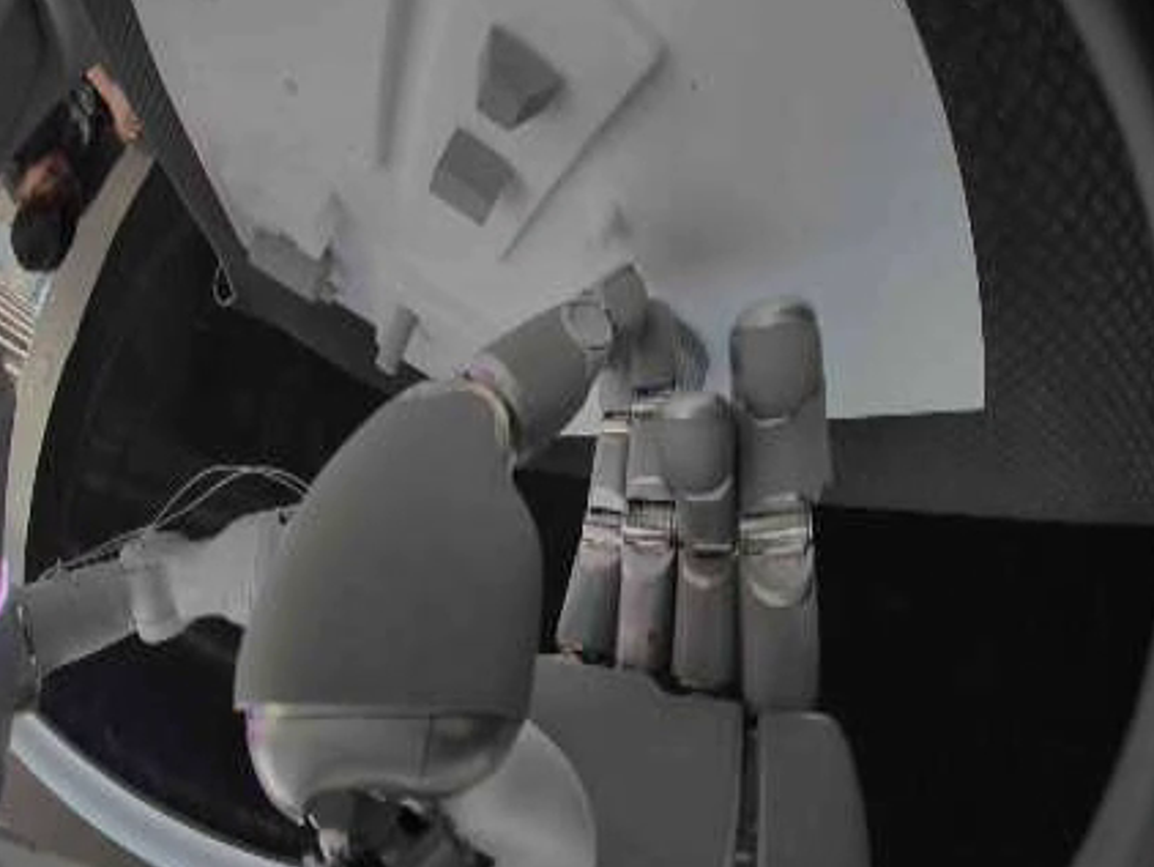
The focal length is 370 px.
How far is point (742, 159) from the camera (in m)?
0.083
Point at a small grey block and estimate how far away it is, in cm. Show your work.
Position in the image: (468, 173)
Opposite edges: (451, 206), (487, 148)
Size in the image = sqrt((487 - 451)^2 + (206 - 148)^2) = 68 px
Real size ≈ 1.9 cm
Depth = focal length * real size / size in the image = 370 * 1.9 / 68 = 10.3 cm
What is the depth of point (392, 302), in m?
0.233
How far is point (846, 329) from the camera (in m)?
0.111
